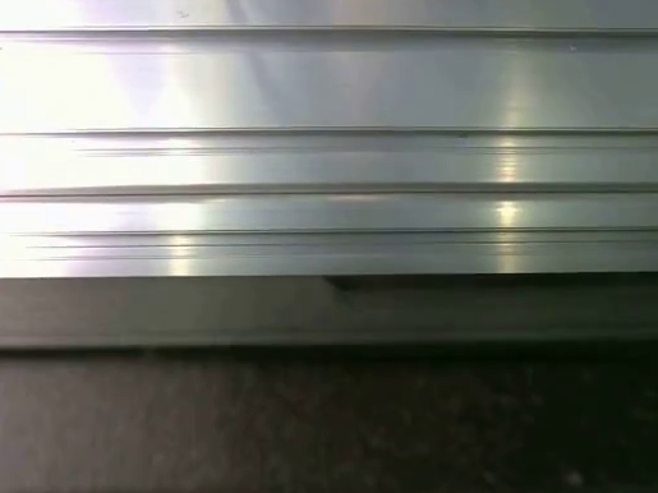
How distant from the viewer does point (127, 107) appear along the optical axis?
200 mm

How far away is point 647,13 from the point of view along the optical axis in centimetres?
20.0

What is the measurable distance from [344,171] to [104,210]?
9.6 cm

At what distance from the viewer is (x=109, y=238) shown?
0.659 ft

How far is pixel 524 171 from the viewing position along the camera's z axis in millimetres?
200

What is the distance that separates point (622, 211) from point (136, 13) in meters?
0.208

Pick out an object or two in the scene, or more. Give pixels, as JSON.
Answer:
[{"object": "dark band", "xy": [332, 431]}]

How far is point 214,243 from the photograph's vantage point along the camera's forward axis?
201 millimetres

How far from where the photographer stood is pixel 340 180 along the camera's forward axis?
0.658 ft

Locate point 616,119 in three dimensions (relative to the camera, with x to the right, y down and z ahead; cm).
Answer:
(11.3, -5.0, 20.0)

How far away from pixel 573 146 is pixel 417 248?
0.240ft

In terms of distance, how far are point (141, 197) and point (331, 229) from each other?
0.250 feet

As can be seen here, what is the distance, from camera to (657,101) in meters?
0.200

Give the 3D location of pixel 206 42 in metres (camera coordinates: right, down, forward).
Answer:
(-0.048, -0.079, 0.200)

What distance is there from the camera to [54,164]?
200mm
